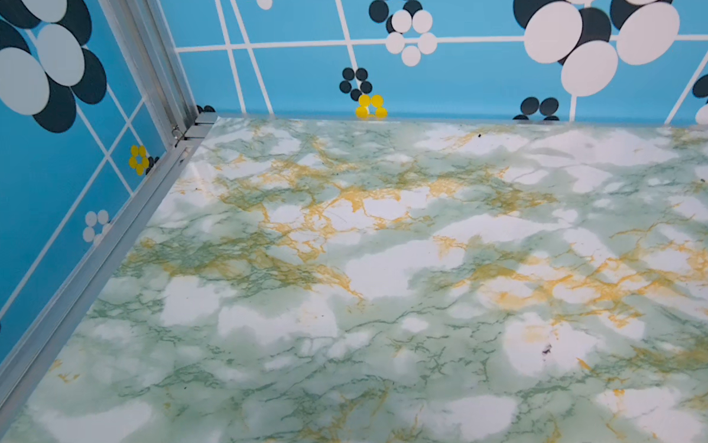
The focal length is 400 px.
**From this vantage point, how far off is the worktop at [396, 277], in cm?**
about 29.4 centimeters

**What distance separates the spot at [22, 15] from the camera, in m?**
about 0.332 meters

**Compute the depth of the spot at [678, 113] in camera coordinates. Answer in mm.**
about 431 millimeters

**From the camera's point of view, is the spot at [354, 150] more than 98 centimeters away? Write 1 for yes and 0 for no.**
0

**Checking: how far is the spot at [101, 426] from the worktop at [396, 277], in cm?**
about 20.3 centimeters

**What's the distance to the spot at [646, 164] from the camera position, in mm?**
about 360 millimeters

